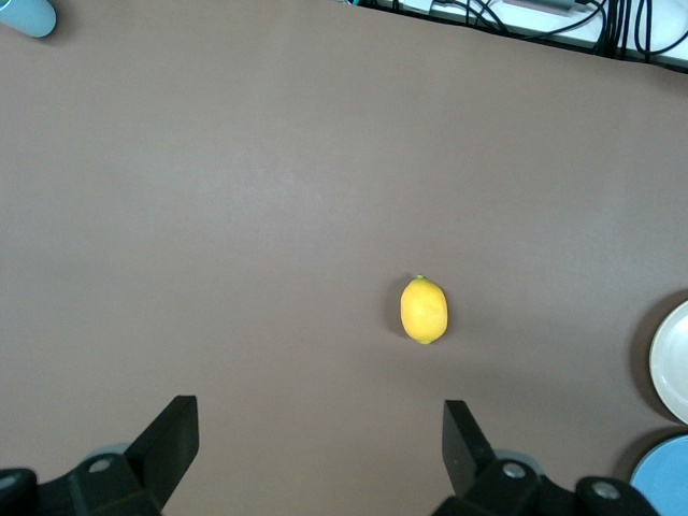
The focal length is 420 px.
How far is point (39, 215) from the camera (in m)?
0.638
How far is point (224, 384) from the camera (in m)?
0.626
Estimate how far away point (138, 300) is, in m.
0.631
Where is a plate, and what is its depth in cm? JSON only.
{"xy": [670, 344], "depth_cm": 57.3}
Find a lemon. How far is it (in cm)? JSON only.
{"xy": [424, 301], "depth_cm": 54.6}
